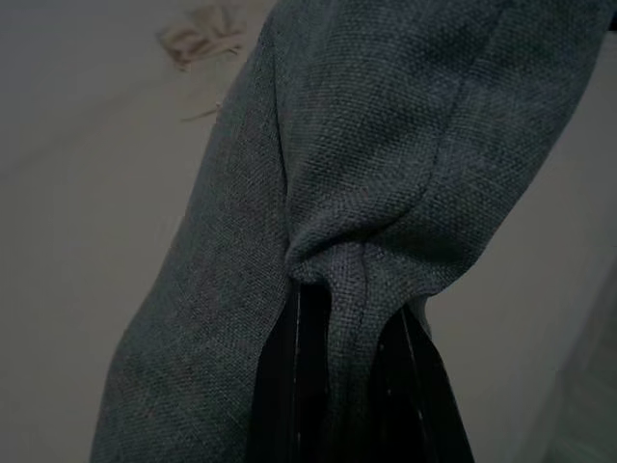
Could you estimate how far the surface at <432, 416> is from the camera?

That's 2.5in.

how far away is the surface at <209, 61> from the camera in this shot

The surface at <209, 61> sits about 31.1in away.

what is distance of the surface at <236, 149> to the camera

Its depth is about 4.7in.

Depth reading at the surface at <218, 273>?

The camera is 4.3in from the surface at <218, 273>.

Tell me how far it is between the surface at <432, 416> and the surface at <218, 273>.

They're about 2.6in apart.

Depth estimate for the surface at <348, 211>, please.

It's about 2.9in away.

